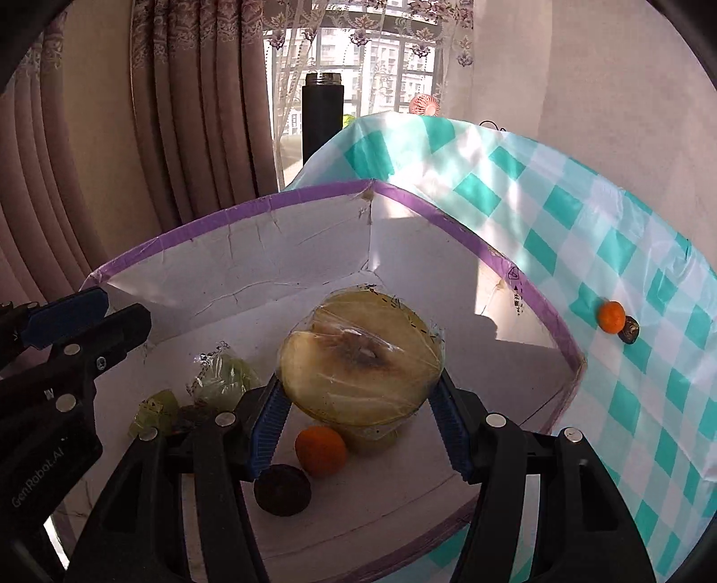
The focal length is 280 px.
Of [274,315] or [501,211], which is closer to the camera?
[274,315]

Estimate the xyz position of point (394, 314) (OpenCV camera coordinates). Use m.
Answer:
(0.014, 0.007, 0.113)

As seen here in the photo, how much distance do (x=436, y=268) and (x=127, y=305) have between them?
0.301 meters

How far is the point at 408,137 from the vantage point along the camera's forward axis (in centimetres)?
26.8

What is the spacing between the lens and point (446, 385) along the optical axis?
0.309ft

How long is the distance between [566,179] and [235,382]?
508mm

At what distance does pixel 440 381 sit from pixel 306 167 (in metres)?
0.235

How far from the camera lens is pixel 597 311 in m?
0.287

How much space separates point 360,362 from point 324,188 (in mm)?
191

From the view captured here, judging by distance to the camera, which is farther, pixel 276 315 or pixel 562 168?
pixel 562 168

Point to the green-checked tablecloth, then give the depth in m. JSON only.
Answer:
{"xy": [560, 202], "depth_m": 0.329}

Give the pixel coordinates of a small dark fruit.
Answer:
[630, 330]

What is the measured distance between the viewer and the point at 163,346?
24.7cm

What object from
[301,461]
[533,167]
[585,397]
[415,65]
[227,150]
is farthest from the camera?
[415,65]

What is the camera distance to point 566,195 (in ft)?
1.056

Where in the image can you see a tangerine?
(612, 317)

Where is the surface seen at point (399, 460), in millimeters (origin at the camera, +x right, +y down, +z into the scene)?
(30, 124, 182)

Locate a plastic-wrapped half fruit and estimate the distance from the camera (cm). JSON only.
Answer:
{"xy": [363, 359], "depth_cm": 10.1}

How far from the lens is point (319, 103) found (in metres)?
0.334

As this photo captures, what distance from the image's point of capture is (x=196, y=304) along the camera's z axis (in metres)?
0.252

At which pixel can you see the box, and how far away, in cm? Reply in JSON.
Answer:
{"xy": [314, 197], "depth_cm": 24.3}

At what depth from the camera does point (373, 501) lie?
15.9 centimetres
